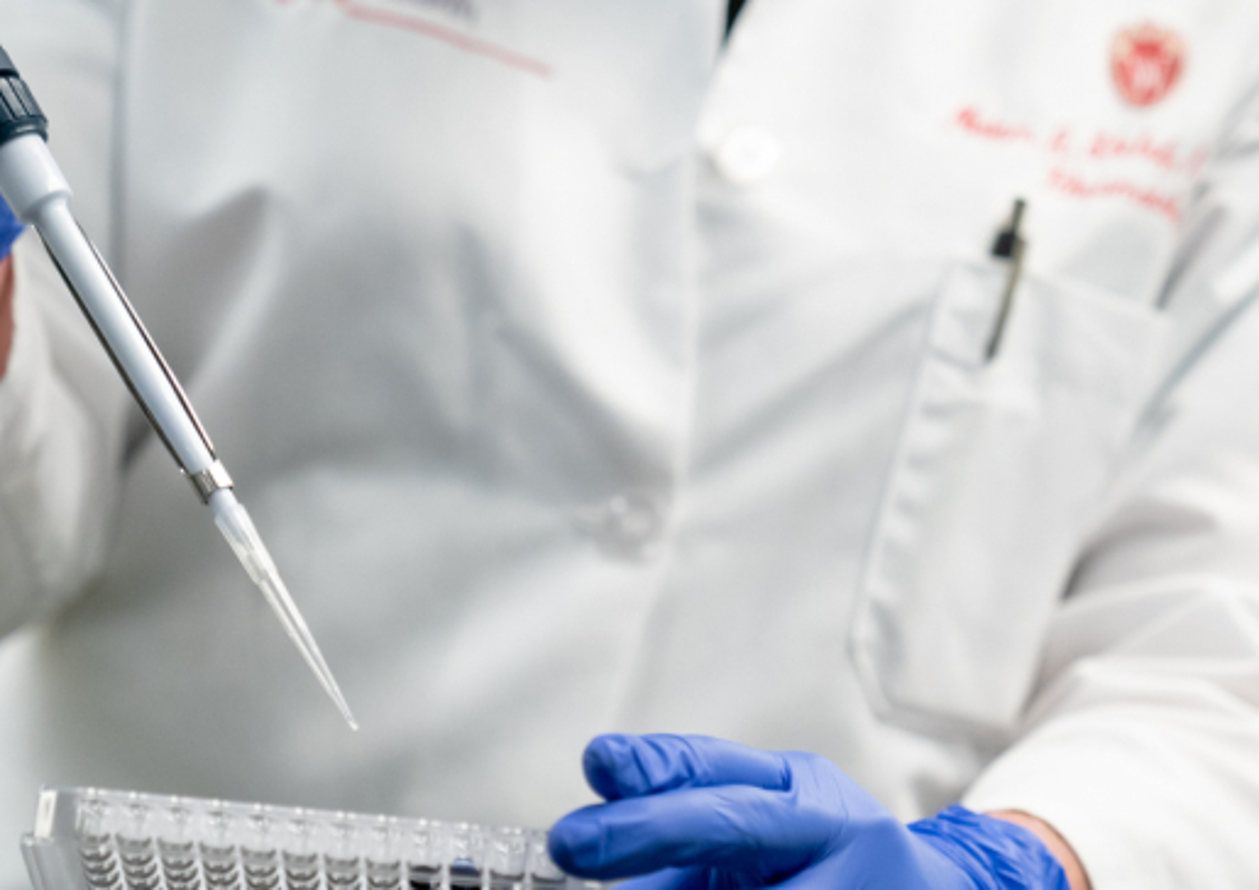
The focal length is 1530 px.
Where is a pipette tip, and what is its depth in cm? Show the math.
Location: (277, 595)
Endpoints: (223, 502), (358, 729)
Size in the image = √((358 - 223)² + (729 - 502)²) = 264 px
Real size ≈ 5.5 cm
Depth = focal length · real size / size in the image = 1530 · 5.5 / 264 = 31.9 cm
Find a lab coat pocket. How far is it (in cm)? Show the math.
Location: (993, 492)
Endpoints: (915, 717), (1067, 282)
Size in the image = √((1067 - 915)² + (717 - 282)²) = 461 px
Real size ≈ 14.1 cm
Depth = focal length · real size / size in the image = 1530 · 14.1 / 461 = 46.8 cm
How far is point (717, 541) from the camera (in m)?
0.46
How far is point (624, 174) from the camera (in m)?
0.45
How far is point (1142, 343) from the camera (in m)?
0.47
